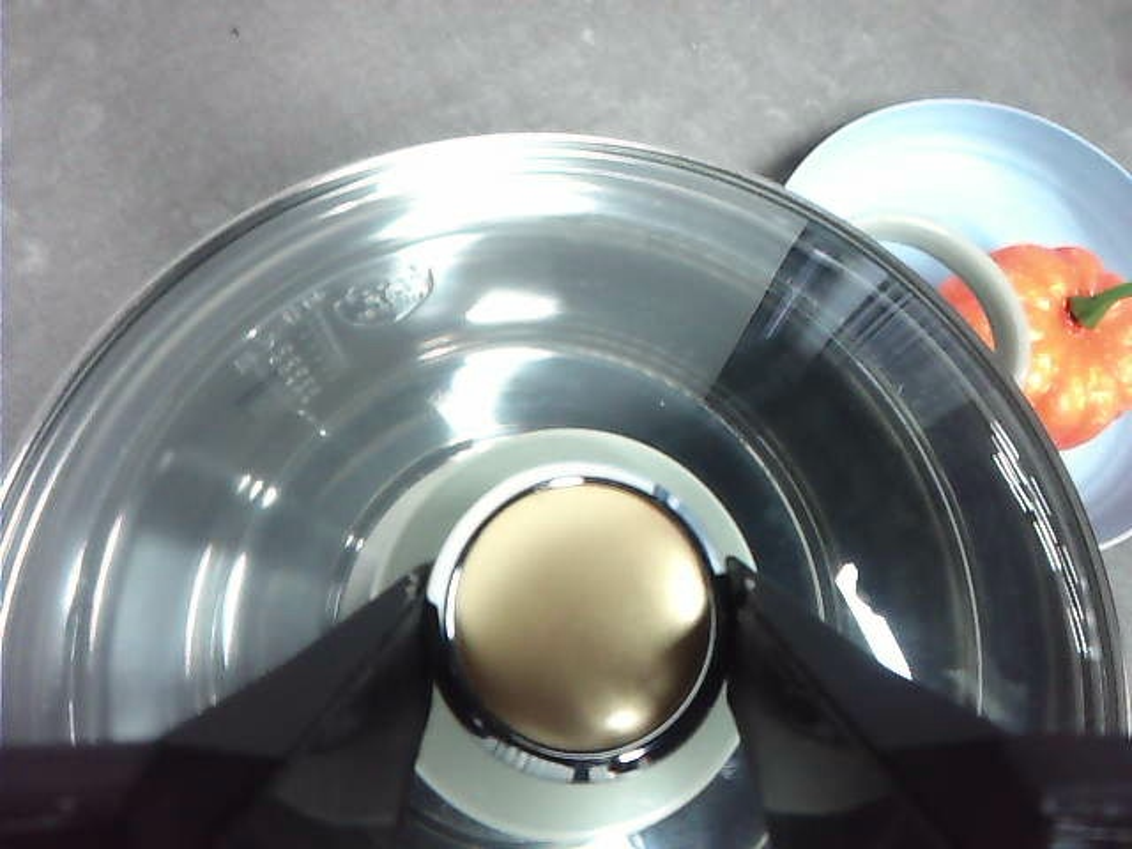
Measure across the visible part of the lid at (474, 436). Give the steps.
Physical size ~ 22.2 cm
Opposite edges: (31, 441), (1039, 431)
Size in the image = sqrt((1039 - 31)**2 + (441 - 431)**2) = 1008 px
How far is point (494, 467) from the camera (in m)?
0.143
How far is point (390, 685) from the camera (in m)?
0.106
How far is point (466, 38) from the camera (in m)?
0.367
